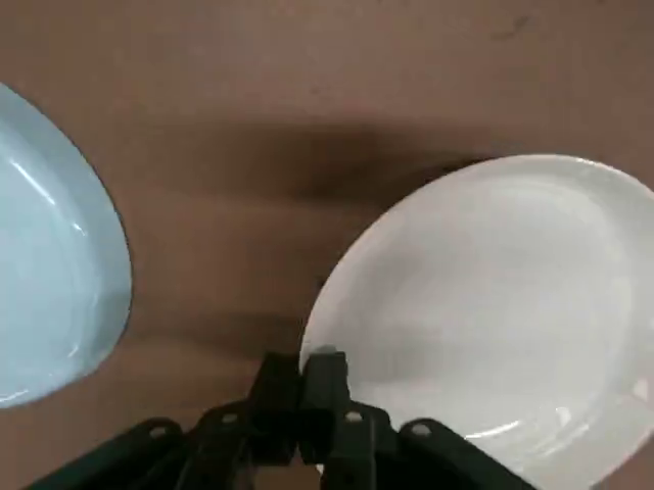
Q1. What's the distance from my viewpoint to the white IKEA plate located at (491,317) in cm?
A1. 17.4

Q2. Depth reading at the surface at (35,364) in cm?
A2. 18.9

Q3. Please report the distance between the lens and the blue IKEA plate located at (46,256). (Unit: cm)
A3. 16.8

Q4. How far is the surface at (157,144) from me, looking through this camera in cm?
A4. 17.3

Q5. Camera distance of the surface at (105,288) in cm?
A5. 18.4

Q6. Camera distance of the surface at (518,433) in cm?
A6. 18.9

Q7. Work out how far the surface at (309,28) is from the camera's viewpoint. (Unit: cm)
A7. 15.5

